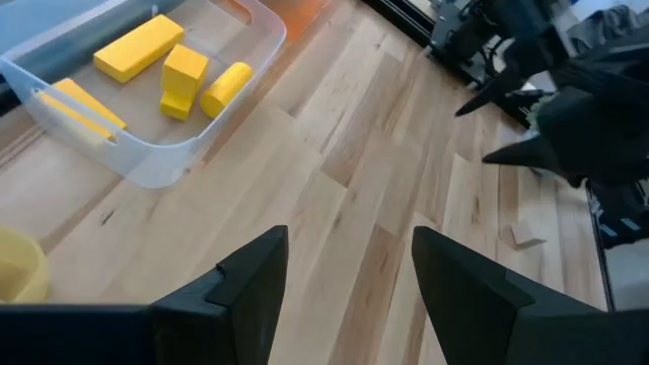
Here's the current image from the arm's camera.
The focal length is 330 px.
1. If the gripper were to line up with the yellow cube at [186, 62], would it shift left or right?
[A] left
[B] right
[A]
2. left or right for the yellow tub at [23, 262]
[A] right
[B] left
[B]
3. Quick sanity check: is the yellow block at [125, 57] closer than 69 cm to the end effector tips?
[A] No
[B] Yes
[B]
4. How far forward is the yellow tub, measured from the fingertips along where the gripper points?
[A] 24 cm
[B] 3 cm
[C] 6 cm
[D] 11 cm
[C]
